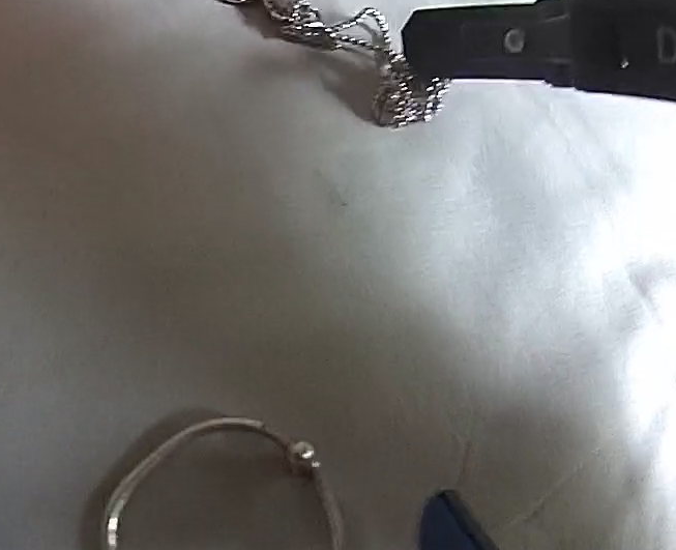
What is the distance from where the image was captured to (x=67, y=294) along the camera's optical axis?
0.123m

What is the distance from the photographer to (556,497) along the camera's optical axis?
0.146 meters

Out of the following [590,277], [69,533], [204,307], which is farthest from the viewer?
[590,277]

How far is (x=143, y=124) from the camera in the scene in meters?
0.147

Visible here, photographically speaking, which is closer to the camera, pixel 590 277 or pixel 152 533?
pixel 152 533

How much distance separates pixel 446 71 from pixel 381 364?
0.240 feet

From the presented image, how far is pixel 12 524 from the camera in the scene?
0.100m

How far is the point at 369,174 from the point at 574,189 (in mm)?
75

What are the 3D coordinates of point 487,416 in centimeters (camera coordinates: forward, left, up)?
(14.8, -3.7, -3.3)

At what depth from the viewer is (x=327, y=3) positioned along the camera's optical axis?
0.627 ft

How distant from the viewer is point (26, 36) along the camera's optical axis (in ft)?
0.482

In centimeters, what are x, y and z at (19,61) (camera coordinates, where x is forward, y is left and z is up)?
(14.3, 7.9, 5.7)

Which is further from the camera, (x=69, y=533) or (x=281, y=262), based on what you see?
(x=281, y=262)

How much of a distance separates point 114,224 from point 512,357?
0.334 ft

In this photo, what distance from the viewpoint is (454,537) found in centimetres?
10.2

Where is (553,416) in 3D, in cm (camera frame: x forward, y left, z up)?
(15.5, -5.7, -3.5)

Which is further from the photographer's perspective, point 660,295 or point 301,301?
point 660,295

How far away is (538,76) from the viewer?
130mm

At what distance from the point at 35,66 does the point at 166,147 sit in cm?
4.2

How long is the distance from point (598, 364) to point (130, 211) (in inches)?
5.14

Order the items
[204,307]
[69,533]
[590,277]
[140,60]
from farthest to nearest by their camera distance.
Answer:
[590,277] → [140,60] → [204,307] → [69,533]

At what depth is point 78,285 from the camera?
0.124 metres

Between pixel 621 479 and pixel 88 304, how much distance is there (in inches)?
5.66
